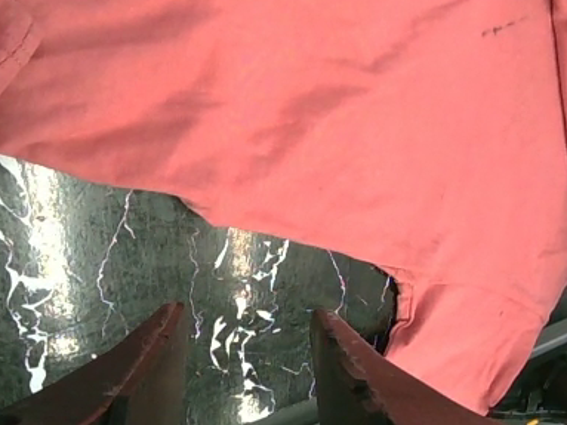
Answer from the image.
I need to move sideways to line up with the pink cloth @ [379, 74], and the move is 0.077 metres to the right.
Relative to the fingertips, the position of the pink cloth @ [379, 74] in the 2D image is higher.
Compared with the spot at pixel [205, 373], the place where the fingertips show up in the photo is higher.
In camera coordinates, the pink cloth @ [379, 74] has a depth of 0.356 metres.
